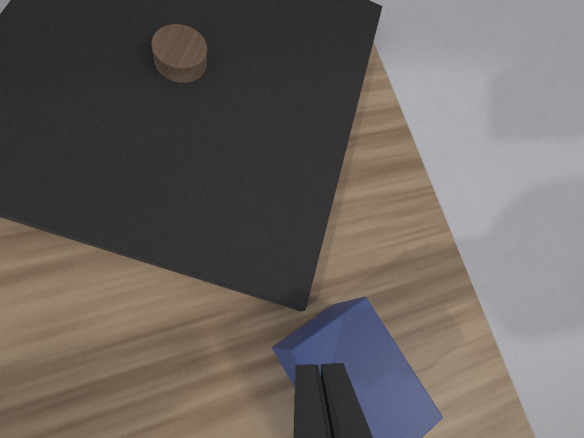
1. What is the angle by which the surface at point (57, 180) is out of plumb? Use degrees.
90 deg
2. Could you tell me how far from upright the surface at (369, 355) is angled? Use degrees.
90 deg
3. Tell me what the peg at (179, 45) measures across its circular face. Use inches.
1 in
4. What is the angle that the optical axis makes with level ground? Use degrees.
68 deg
